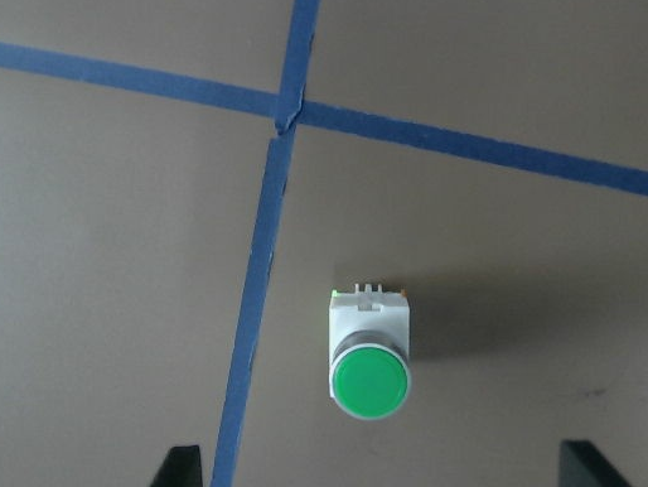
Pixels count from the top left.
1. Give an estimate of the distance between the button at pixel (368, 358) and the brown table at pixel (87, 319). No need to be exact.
A string stretched from the button at pixel (368, 358) to the brown table at pixel (87, 319) would measure 0.14 m.
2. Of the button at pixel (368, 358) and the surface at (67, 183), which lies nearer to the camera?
Weighing the button at pixel (368, 358) against the surface at (67, 183) for camera distance, the nearer is the button at pixel (368, 358).
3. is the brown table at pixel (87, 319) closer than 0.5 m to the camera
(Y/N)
Y.
